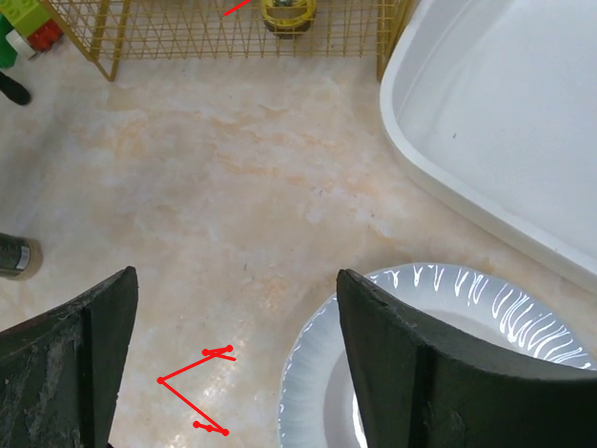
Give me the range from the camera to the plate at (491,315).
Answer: 28 cm
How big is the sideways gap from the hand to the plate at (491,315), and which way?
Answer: 17 cm to the right
